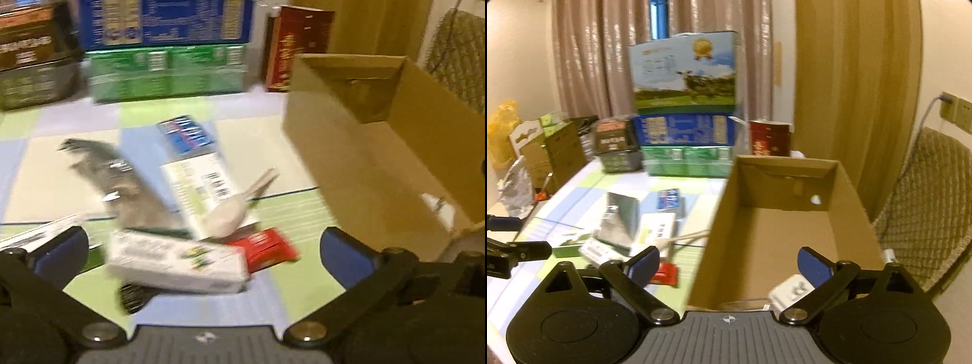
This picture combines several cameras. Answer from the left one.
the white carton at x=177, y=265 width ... 2.0 inches
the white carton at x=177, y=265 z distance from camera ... 11.9 inches
